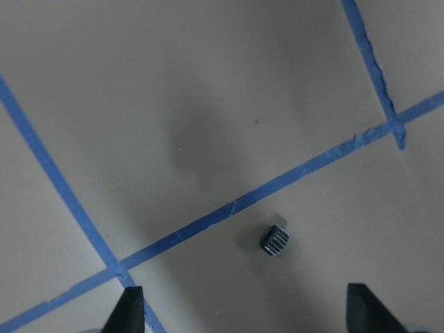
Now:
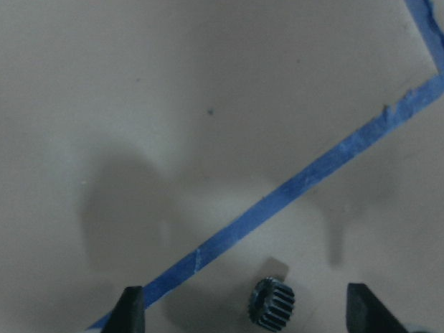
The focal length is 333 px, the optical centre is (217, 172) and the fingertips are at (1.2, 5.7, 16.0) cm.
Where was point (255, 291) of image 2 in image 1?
[266, 231]
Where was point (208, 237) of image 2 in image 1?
[241, 195]
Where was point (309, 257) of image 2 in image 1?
[300, 217]
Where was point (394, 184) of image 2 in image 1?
[356, 181]
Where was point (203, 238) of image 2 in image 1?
[239, 195]
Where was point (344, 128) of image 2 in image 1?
[330, 143]
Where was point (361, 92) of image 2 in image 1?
[342, 125]
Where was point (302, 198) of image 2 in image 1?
[300, 181]
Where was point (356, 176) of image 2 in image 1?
[334, 173]
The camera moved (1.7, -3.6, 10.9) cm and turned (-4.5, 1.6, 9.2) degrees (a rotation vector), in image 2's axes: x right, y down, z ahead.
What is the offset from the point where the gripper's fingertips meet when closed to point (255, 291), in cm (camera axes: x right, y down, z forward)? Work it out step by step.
Match in image 1: (266, 231)
Lens distortion: small
Corrected for the turn = (266, 231) rotated by (4.5, -1.6, -9.2) degrees = (263, 197)
Parallax in y = 197 - 291 = -94 px
Pixels from centre = 197 - 172 = 25 px
Depth = (focal length × move down - pixels from centre × move ahead) / parallax = (333 × (-3.6) - 25 × 10.9) / (-94) = (-1198.8 - 272.5) / (-94) = -1471.3 / (-94) = 15.7 cm
Right of the camera = (x - centre x) × depth / focal length = (255 - 217) × 15.7 / 333 = 1.8 cm
Down from the camera = (y - centre y) × depth / focal length = (291 - 172) × 15.7 / 333 = 5.6 cm
From the fingertips = (right, down, depth) - fingertips = (1.8, 5.6, 15.7) - (1.2, 5.7, 16.0) = (0.6, -0.1, -0.3) cm
Between the fingers? yes
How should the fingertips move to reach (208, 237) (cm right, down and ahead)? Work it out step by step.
Match in image 1: (241, 195)
Lens distortion: small
Corrected for the turn = (241, 195) rotated by (4.5, -1.6, -9.2) degrees = (233, 166)
Parallax in y = 166 - 237 = -71 px
Pixels from centre = 166 - 172 = -6 px
Depth = (focal length × move down - pixels from centre × move ahead) / parallax = (333 × (-3.6) - (-6) × 10.9) / (-71) = (-1198.8 - (-65.4)) / (-71) = -1133.4 / (-71) = 16.0 cm
Right of the camera = (x - centre x) × depth / focal length = (208 - 217) × 16.0 / 333 = -0.4 cm
Down from the camera = (y - centre y) × depth / focal length = (237 - 172) × 16.0 / 333 = 3.1 cm
From the fingertips = (right, down, depth) - fingertips = (-0.4, 3.1, 16.0) - (1.2, 5.7, 16.0) = (-1.6, -2.6, 0.0) cm
Between the fingers? no
